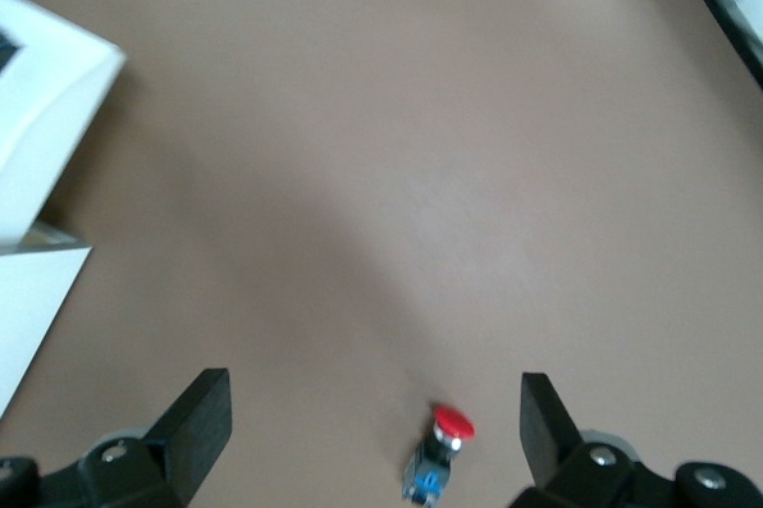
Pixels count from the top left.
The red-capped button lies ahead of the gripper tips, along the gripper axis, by 24.2 centimeters.
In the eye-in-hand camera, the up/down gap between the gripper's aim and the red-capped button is 15.5 centimeters down.
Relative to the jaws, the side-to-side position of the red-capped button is 4.6 centimeters right.
